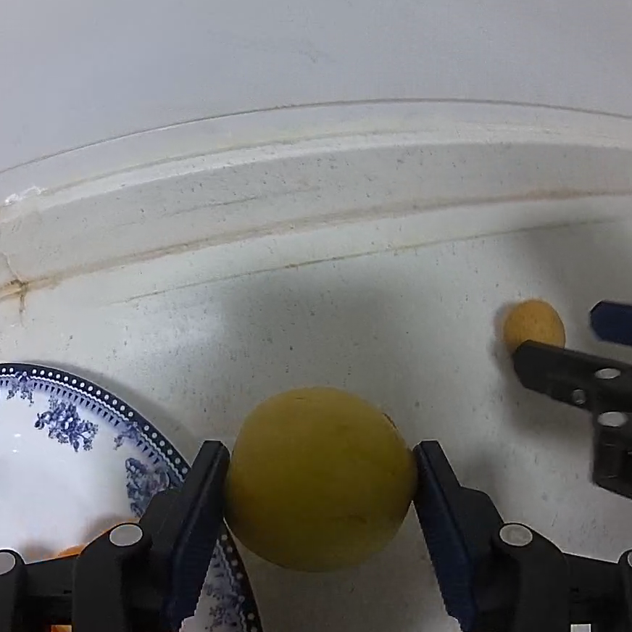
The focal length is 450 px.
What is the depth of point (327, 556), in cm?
8.8
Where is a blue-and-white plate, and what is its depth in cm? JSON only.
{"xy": [72, 458], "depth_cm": 13.9}
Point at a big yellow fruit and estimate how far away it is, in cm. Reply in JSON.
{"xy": [322, 477], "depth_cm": 8.9}
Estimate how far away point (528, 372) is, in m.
0.15
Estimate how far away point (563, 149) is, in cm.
23.3
